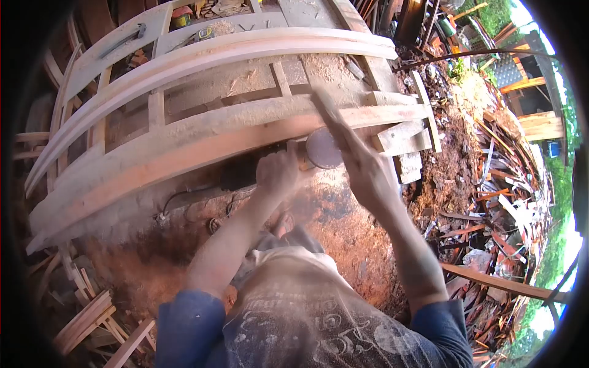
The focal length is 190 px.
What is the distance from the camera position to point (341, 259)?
4.612 ft

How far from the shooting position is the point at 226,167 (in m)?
0.380

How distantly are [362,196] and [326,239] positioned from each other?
3.846 feet

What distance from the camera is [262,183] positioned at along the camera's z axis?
0.370 metres

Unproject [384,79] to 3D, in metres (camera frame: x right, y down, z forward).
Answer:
(0.326, -0.427, 0.582)

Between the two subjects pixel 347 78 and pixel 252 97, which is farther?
pixel 252 97

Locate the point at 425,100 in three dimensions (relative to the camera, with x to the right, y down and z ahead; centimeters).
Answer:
(49.4, -35.0, 55.6)

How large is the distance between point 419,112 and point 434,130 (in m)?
0.142

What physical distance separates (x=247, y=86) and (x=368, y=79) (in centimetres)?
98.6

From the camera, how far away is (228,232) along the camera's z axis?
0.991ft

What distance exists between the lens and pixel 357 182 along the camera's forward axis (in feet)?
0.962

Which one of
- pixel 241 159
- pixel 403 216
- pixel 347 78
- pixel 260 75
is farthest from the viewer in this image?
pixel 260 75

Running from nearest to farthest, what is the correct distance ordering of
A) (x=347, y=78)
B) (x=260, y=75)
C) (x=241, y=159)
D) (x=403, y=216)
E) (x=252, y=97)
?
(x=403, y=216) < (x=241, y=159) < (x=347, y=78) < (x=252, y=97) < (x=260, y=75)

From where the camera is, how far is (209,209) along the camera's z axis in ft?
3.804

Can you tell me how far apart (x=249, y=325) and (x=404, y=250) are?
0.872 feet

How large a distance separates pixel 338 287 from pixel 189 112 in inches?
36.89

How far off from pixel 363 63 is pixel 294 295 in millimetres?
778

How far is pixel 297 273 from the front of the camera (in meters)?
0.330

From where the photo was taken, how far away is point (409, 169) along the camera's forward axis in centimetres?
61.4

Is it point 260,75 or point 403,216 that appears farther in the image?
point 260,75

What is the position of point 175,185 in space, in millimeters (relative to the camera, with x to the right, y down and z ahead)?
(-296, -10, 380)

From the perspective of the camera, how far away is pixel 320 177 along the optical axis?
1391mm
